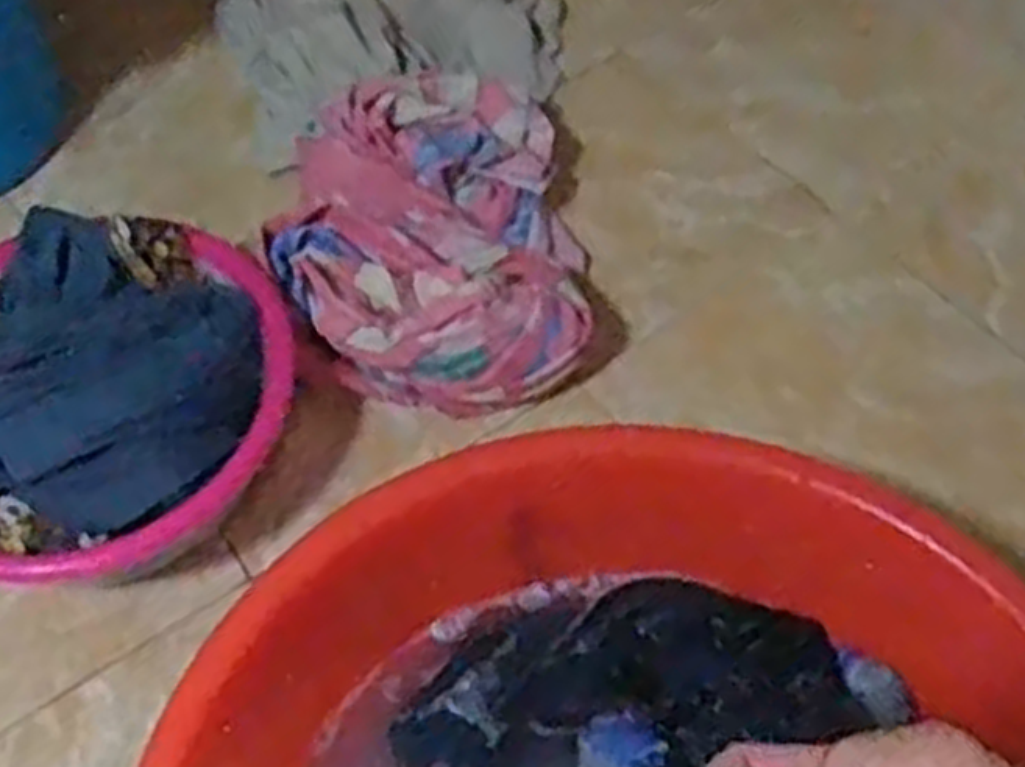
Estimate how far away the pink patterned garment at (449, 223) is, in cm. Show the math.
Endpoints: (438, 70), (438, 413)
Physical span ≈ 28.7 cm
Span in pixels = 413 - 70 = 343 px
Focal length ≈ 1230 px
Distance from the camera = focal length · physical span / span in pixels = 1230 · 28.7 / 343 = 102.9 cm
